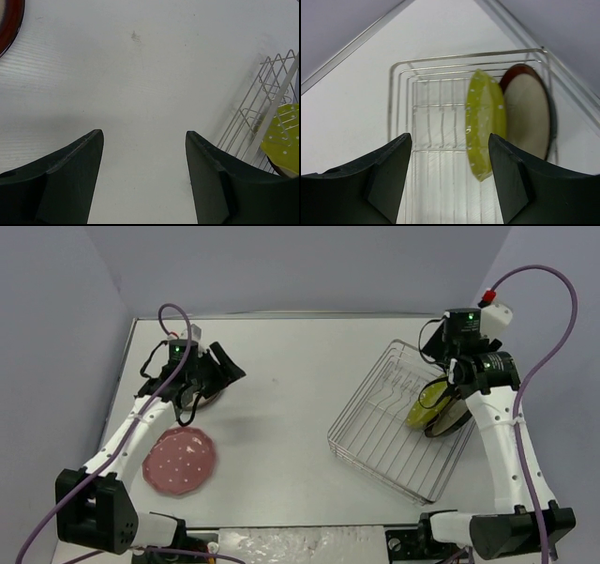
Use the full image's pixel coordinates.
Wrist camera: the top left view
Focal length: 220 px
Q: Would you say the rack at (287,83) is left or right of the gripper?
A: Right.
